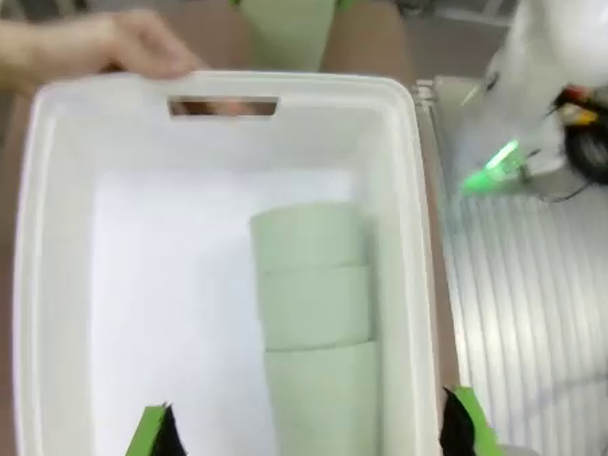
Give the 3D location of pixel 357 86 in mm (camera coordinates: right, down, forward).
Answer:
(41, -108, 360)

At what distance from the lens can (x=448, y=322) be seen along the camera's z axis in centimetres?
56.2

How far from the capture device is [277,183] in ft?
1.492

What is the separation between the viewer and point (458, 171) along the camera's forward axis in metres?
0.797

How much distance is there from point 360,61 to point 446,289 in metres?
0.356

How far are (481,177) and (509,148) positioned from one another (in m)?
0.075

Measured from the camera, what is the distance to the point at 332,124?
389mm

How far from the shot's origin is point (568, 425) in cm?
65.0

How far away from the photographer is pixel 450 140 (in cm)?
81.7

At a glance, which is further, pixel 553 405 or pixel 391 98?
pixel 553 405

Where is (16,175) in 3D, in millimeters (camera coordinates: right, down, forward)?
(-400, -81, 598)

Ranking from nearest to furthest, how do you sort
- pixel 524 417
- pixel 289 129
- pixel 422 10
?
pixel 289 129
pixel 524 417
pixel 422 10

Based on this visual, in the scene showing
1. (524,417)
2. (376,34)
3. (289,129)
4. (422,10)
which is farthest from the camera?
(422,10)

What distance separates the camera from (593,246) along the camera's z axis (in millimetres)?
770

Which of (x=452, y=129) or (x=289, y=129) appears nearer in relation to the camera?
(x=289, y=129)

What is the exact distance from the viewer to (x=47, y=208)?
1.069ft

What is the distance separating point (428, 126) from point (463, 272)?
268mm

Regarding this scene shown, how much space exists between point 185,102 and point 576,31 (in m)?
0.429

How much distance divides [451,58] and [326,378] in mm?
1818

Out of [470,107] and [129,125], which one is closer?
[129,125]

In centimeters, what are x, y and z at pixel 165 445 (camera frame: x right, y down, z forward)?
(-3.5, 5.6, 11.3)

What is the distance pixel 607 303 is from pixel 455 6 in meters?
1.626

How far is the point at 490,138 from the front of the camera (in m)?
0.747
